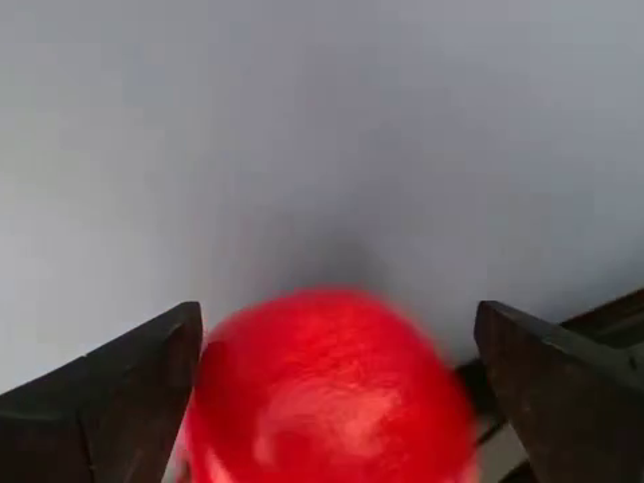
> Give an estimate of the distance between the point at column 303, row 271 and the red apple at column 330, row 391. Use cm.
Roughly 5.4 cm.
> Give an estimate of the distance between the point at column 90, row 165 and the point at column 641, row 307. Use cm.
Roughly 17.6 cm.
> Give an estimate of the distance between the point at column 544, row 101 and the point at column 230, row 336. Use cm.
Roughly 10.1 cm.
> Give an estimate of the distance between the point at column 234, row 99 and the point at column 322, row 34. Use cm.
Roughly 3.0 cm.
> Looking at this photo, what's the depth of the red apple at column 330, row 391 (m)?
Roughly 0.099 m.
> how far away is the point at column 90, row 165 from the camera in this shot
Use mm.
Roughly 132 mm.
